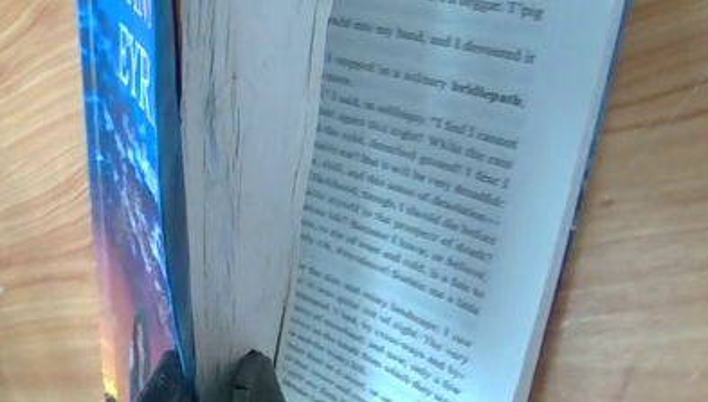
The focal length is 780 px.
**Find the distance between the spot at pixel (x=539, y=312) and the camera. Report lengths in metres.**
Looks like 0.20m.

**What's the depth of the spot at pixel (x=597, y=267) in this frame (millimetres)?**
About 192mm from the camera.

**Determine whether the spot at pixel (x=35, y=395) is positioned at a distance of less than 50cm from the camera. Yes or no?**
yes

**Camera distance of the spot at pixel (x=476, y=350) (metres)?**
Around 0.20m.

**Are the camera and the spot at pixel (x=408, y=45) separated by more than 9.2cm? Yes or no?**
yes

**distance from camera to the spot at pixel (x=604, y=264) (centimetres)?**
I'd estimate 19cm.

